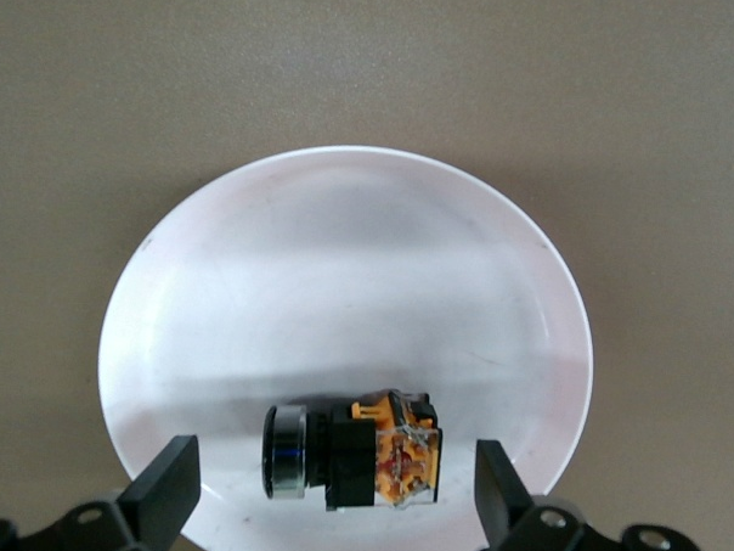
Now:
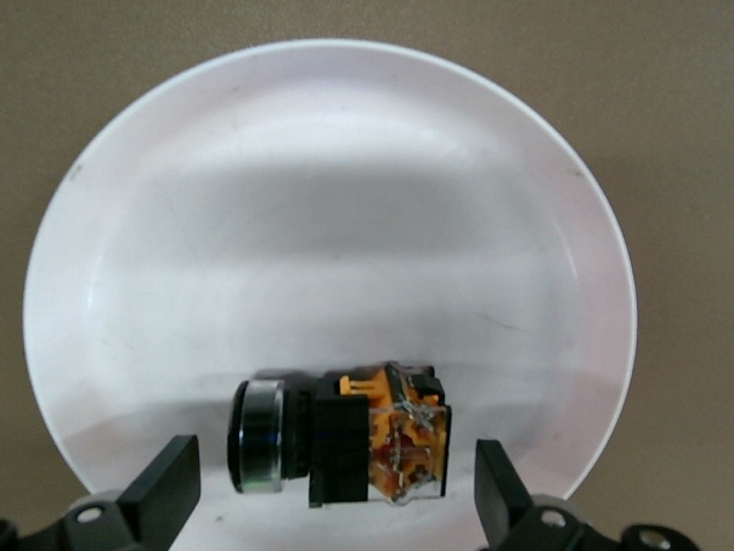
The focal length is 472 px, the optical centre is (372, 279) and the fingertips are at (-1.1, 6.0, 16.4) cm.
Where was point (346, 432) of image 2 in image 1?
[357, 449]
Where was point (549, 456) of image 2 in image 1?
[526, 468]
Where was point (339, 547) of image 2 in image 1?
[350, 545]
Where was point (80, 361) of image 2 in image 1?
[138, 388]
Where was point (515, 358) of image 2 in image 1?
[496, 386]
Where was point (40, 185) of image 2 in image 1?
[120, 253]
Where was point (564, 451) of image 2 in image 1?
[537, 464]
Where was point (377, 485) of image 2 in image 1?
[381, 493]
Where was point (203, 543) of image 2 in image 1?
[234, 540]
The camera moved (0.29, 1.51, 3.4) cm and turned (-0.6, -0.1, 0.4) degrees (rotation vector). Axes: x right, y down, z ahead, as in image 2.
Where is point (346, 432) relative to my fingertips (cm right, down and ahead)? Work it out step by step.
Same point in image 1: (357, 449)
Lens distortion: small
Corrected for the turn = (357, 449) rotated by (0.6, 0.1, -0.4) degrees = (359, 444)
Parallax in x = 359 - 346 = 13 px
Pixels from centre = 359 - 372 = -13 px
Depth = (focal length * move right - pixels from centre * move ahead) / parallax = (472 * 0.29 - (-13) * 3.4) / 13 = (136.88 - (-44.2)) / 13 = 181.08 / 13 = 13.9 cm
Right of the camera = (x - centre x) * depth / focal length = (346 - 372) * 13.9 / 472 = -0.8 cm
Down from the camera = (y - centre y) * depth / focal length = (432 - 279) * 13.9 / 472 = 4.5 cm
From the fingertips = (right, down, depth) - fingertips = (-0.8, 4.5, 13.9) - (-1.1, 6.0, 16.4) = (0.3, -1.5, -2.5) cm
Between the fingers? maybe
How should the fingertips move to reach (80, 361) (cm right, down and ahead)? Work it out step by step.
Same point in image 1: (138, 388)
Lens distortion: small
Corrected for the turn = (138, 388) rotated by (0.6, 0.1, -0.4) degrees = (140, 384)
Parallax in x = 140 - 80 = 60 px
Pixels from centre = 140 - 372 = -232 px
Depth = (focal length * move right - pixels from centre * move ahead) / parallax = (472 * 0.29 - (-232) * 3.4) / 60 = (136.88 - (-788.8)) / 60 = 925.68 / 60 = 15.4 cm
Right of the camera = (x - centre x) * depth / focal length = (80 - 372) * 15.4 / 472 = -9.5 cm
Down from the camera = (y - centre y) * depth / focal length = (361 - 279) * 15.4 / 472 = 2.7 cm
From the fingertips = (right, down, depth) - fingertips = (-9.5, 2.7, 15.4) - (-1.1, 6.0, 16.4) = (-8.4, -3.3, -1.0) cm
Between the fingers? no
